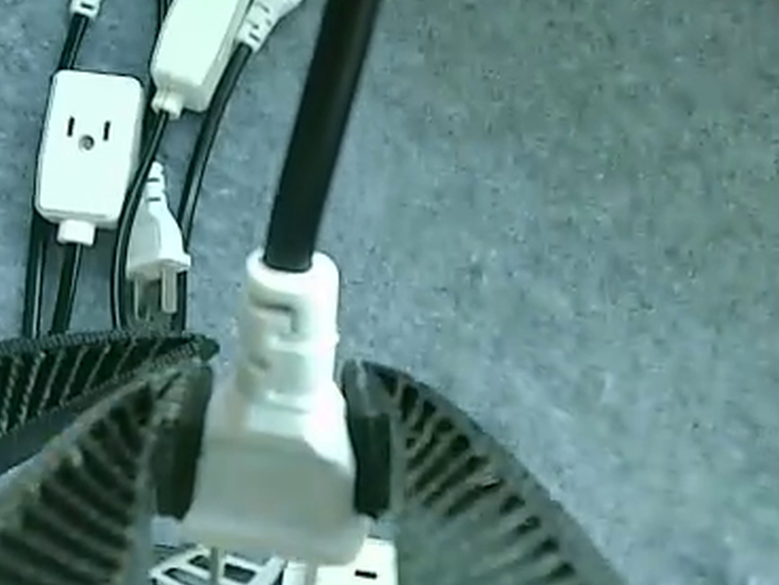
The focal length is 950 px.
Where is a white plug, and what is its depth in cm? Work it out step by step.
Position in the image: (94, 115)
Opposite edges: (76, 242), (100, 74)
Apparent span = sqrt((100 - 76)**2 + (242 - 74)**2) = 170 px
Physical span ~ 5.7 cm
Depth = focal length * physical span / apparent span = 950 * 5.7 / 170 = 31.9 cm
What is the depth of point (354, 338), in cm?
32.7
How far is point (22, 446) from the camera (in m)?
0.175
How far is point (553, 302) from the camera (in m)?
0.334
